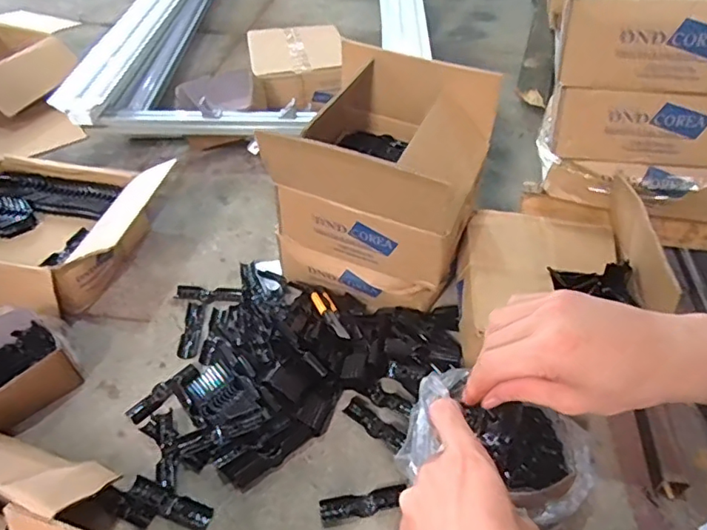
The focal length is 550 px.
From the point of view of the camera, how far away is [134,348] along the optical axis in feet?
3.360

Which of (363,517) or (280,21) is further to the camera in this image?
(280,21)

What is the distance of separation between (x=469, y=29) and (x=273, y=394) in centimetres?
157.3

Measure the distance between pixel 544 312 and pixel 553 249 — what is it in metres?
0.704

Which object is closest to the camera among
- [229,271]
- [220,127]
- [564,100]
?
[564,100]

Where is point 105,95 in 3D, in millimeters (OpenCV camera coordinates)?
(-582, -400, 1316)

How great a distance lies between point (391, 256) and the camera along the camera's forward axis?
3.053 ft

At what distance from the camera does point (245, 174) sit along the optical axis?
1391 mm

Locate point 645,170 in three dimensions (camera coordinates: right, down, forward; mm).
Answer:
(504, -163, 933)

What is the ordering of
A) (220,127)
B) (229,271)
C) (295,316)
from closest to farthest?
1. (295,316)
2. (229,271)
3. (220,127)

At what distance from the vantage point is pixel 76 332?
1037 millimetres

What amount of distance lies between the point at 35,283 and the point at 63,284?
4.7 cm

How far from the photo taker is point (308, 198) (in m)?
0.916

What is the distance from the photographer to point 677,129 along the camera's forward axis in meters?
0.868

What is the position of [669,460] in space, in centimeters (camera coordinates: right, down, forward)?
(47.9, 29.6, 81.8)

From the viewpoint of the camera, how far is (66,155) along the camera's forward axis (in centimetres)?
147.4

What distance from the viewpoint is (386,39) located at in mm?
1605

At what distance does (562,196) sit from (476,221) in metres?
0.168

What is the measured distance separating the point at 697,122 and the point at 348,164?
1.831 feet

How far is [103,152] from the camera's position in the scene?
146.2 cm

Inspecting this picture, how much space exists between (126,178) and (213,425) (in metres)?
0.589

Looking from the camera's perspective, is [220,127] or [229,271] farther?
[220,127]
